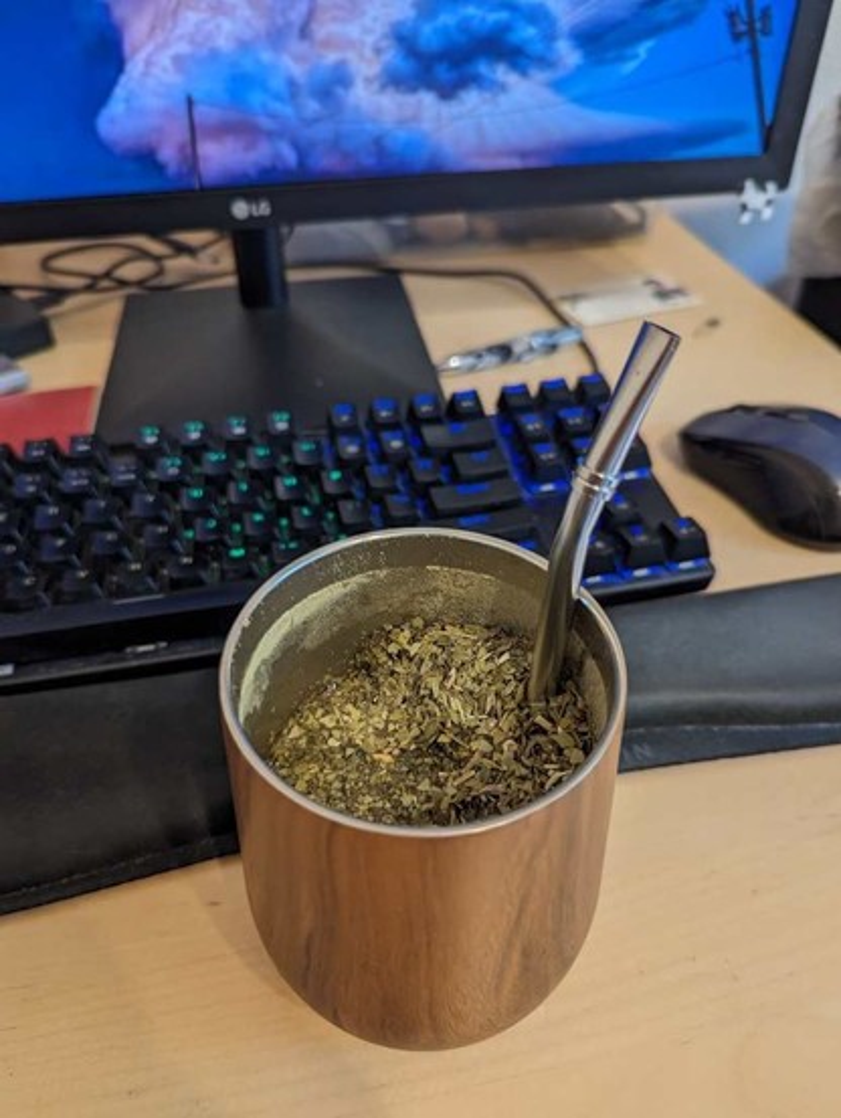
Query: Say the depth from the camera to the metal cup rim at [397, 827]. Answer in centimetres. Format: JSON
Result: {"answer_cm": 30.5}
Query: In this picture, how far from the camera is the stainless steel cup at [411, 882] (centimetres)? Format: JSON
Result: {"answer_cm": 31.2}
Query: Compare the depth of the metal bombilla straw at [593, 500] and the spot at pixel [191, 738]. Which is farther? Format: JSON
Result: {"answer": "spot at pixel [191, 738]"}
